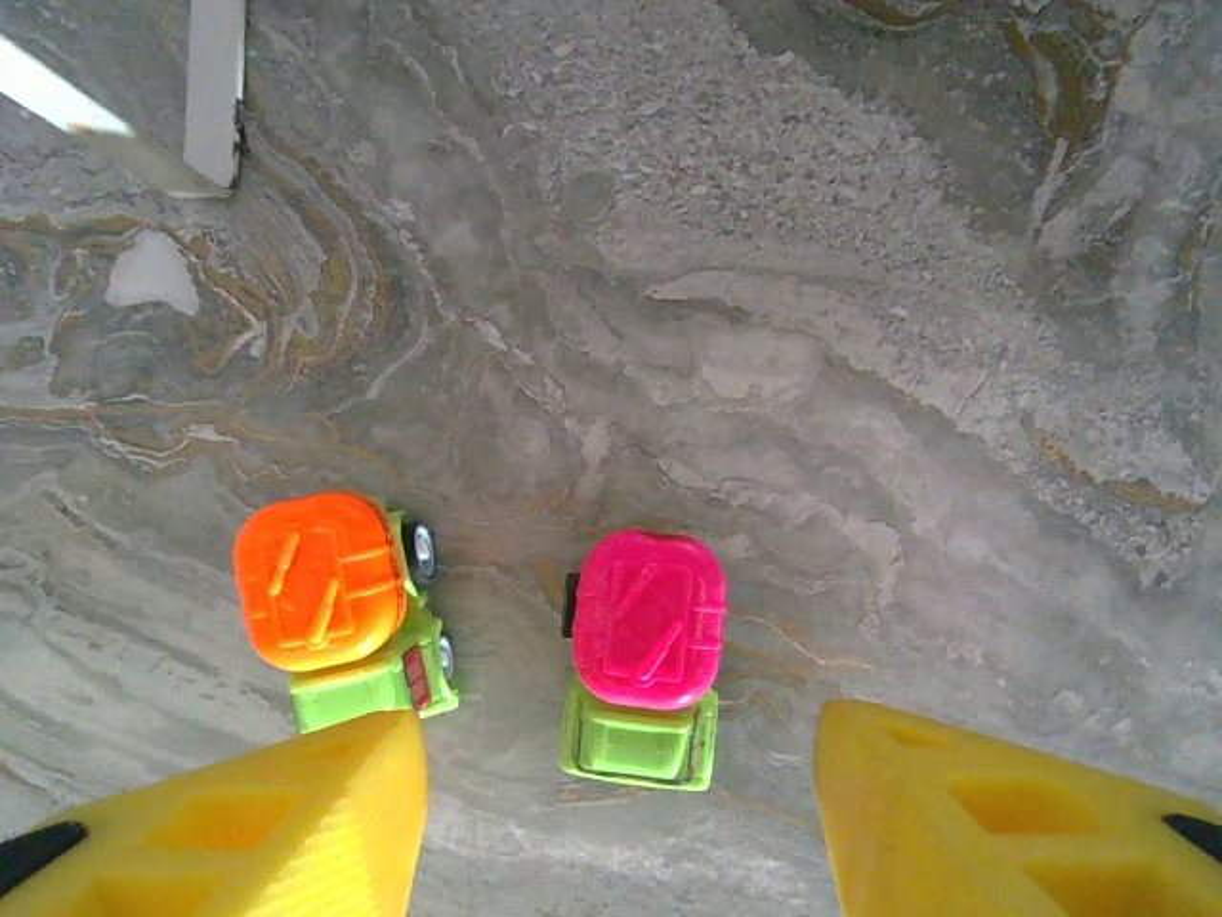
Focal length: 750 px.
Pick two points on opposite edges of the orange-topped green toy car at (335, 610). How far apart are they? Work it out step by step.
True size ~ 3.5 cm
Edges: (247, 625), (427, 596)
Size in the image = sqrt((427 - 247)**2 + (625 - 596)**2) = 182 px
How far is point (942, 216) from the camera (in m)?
0.15
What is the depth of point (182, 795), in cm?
7.0
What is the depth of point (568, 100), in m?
0.16
